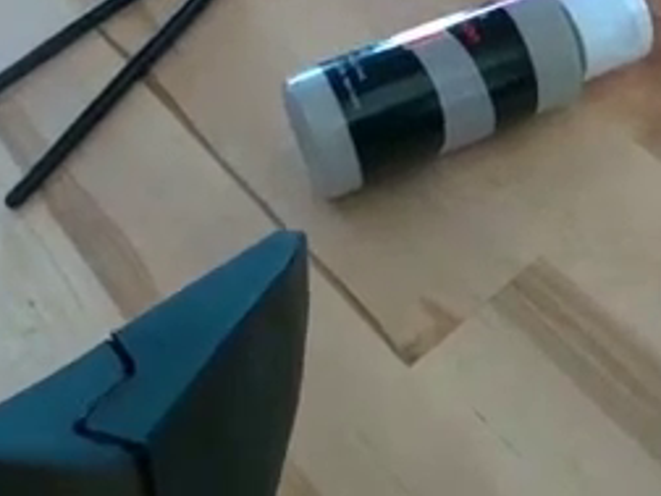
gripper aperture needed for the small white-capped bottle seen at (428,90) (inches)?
Around 1.3 in, I'd say.

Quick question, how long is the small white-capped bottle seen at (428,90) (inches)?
I make the small white-capped bottle seen at (428,90) about 4.0 in.

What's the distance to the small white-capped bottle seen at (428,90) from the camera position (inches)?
About 8.5 in from the camera.

